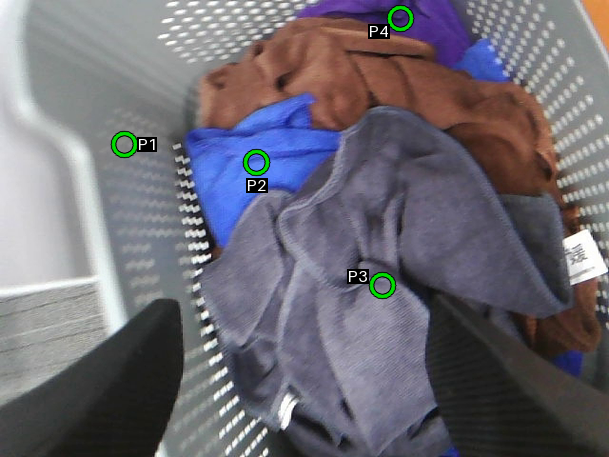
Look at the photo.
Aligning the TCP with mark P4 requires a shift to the right.
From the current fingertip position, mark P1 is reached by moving 11.4 cm to the left, 0.2 cm up and 20.3 cm forward.
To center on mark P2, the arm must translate left.
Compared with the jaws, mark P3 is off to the right.
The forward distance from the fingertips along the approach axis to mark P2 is 22.1 cm.
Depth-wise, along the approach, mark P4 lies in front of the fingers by 28.9 cm.
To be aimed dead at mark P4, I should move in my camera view up.
